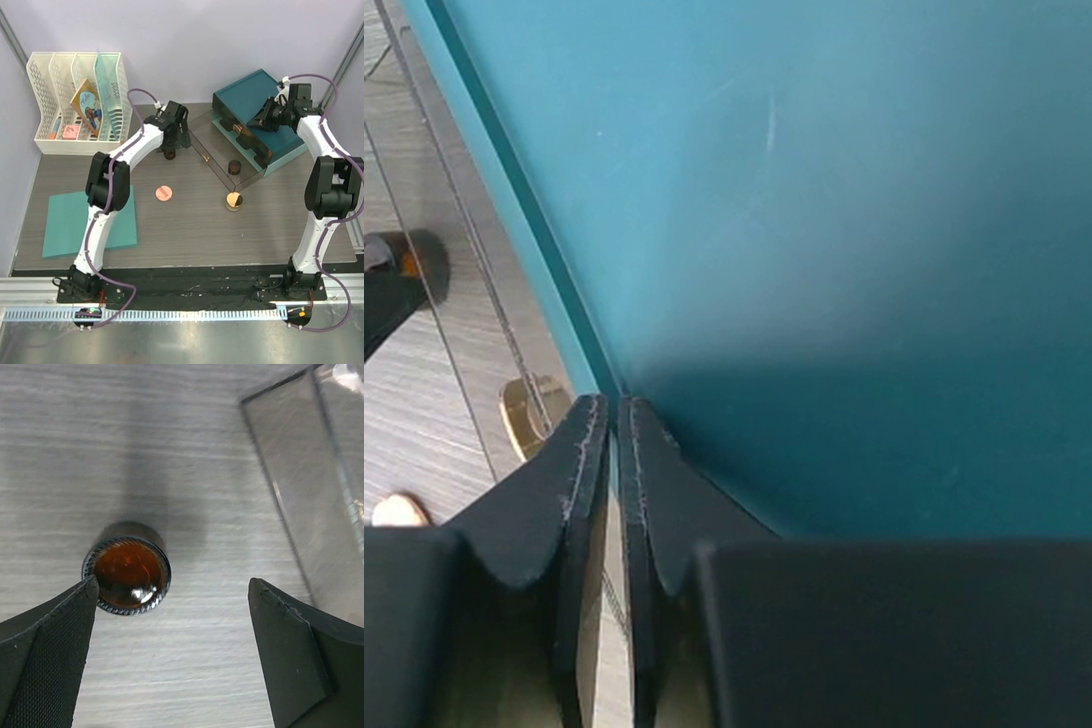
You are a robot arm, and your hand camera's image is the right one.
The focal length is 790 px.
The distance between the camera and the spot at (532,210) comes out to 14.2 cm.
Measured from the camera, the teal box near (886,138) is 11.3 cm away.
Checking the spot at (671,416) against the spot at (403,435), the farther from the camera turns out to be the spot at (403,435).
